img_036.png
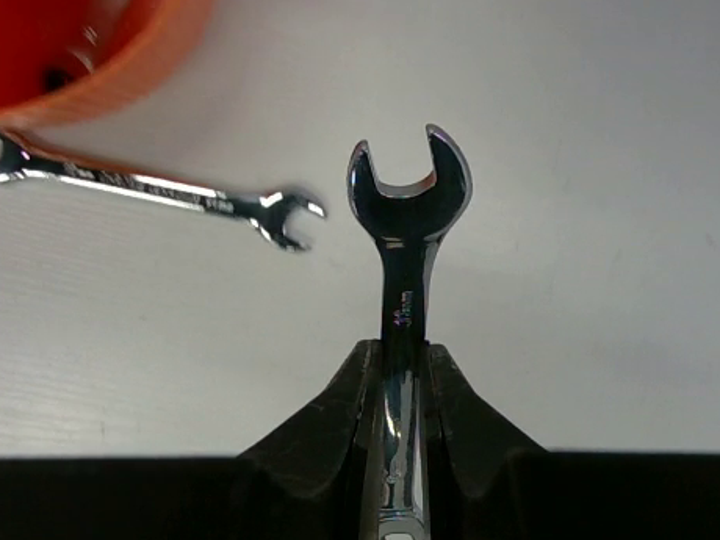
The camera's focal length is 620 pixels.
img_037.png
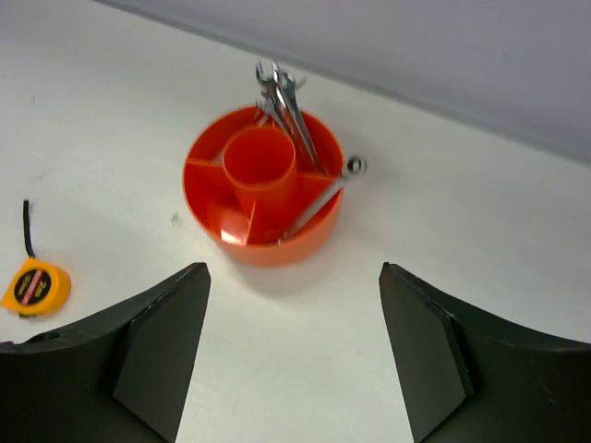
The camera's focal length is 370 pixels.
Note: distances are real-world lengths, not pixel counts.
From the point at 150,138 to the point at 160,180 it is 65 mm.
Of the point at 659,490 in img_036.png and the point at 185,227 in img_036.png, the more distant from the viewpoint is the point at 185,227 in img_036.png.
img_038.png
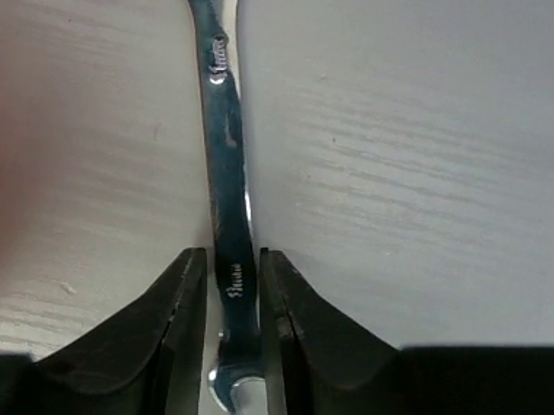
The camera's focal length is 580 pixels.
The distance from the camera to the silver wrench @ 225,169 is 141 mm.
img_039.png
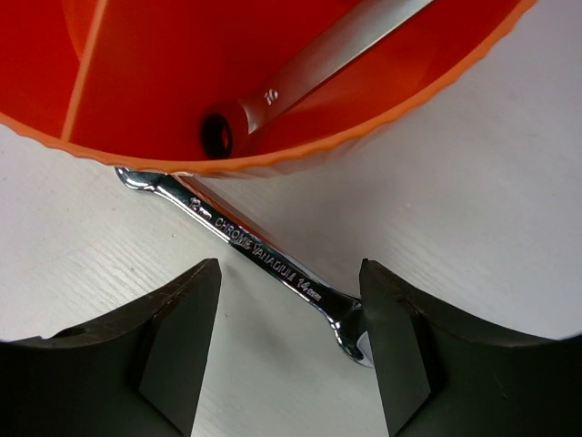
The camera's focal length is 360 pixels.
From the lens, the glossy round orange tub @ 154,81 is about 87 mm away.
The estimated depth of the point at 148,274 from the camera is 163 mm.
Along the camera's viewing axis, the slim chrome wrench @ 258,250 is 153 mm out.
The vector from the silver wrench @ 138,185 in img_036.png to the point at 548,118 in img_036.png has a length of 196 mm.
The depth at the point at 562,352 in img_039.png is 41 mm.
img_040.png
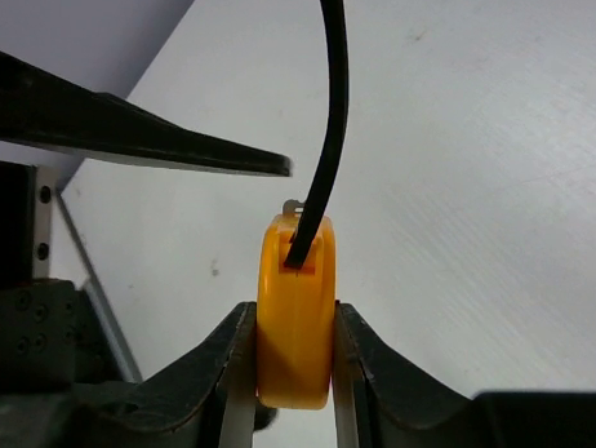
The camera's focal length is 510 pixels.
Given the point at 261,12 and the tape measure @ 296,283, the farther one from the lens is the point at 261,12.
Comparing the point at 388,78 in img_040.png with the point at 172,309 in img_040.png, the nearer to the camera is the point at 388,78 in img_040.png.
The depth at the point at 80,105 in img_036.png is 195 mm.
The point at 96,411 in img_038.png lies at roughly 44 mm from the camera.
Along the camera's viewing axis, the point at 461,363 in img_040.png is 341 mm out.
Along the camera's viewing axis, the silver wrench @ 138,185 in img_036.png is 278 mm out.
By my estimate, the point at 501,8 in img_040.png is 383 mm from the camera.
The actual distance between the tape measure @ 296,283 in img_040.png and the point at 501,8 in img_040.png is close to 344 mm.
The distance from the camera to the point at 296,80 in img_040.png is 483 mm.
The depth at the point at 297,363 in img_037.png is 354 mm.
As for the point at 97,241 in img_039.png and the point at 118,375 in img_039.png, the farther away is the point at 97,241 in img_039.png.
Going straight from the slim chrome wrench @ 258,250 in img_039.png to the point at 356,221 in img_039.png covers 44 mm.
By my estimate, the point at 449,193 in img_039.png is 153 mm from the camera.
